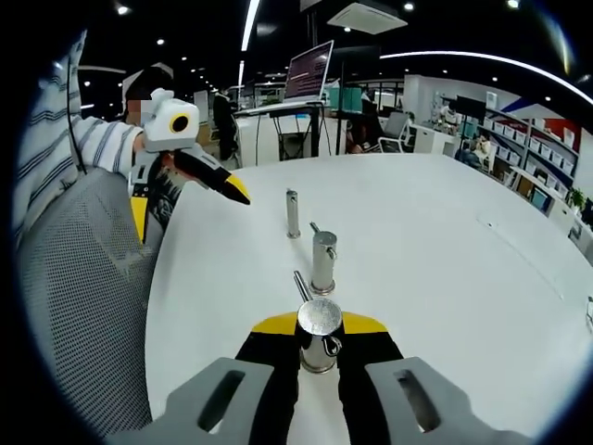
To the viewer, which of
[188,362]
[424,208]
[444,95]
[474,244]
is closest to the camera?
[188,362]

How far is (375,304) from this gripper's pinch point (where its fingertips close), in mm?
79

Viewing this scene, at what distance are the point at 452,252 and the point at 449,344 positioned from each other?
0.148 metres

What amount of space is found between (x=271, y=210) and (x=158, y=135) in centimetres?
21.1

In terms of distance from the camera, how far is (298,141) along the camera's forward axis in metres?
2.330

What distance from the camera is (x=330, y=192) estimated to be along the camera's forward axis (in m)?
0.376

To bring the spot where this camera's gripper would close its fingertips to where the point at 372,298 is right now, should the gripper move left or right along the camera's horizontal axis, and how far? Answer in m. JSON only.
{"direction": "right", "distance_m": 0.059}

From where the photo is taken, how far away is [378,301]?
0.578ft

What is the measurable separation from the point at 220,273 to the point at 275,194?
20.4 cm

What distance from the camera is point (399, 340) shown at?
139 mm

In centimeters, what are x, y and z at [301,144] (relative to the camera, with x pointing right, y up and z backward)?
(-8.9, 100.8, -225.6)

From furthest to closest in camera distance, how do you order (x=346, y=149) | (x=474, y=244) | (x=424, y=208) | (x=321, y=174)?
(x=346, y=149) > (x=321, y=174) > (x=424, y=208) > (x=474, y=244)

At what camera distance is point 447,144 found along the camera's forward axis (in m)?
2.757

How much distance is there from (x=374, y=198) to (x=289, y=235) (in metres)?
0.188

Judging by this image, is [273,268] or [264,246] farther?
[264,246]

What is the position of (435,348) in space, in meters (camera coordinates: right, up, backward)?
(0.115, -0.110, -0.125)

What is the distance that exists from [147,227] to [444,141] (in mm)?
3924

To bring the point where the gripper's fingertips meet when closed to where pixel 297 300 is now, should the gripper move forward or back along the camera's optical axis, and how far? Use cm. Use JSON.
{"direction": "forward", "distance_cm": 5.5}

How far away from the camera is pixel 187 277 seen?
0.643ft

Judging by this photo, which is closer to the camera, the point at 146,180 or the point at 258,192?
the point at 146,180

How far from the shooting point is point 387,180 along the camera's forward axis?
439 millimetres

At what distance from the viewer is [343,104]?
5.151ft

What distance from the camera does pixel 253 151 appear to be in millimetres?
1884

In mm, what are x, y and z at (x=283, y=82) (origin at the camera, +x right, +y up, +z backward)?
(-721, 4010, -4387)

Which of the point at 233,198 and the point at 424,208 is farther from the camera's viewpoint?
the point at 424,208

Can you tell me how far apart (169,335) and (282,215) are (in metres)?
0.232

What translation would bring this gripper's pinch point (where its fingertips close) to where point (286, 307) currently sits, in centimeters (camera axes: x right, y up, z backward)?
(-2.5, -1.4, -4.8)
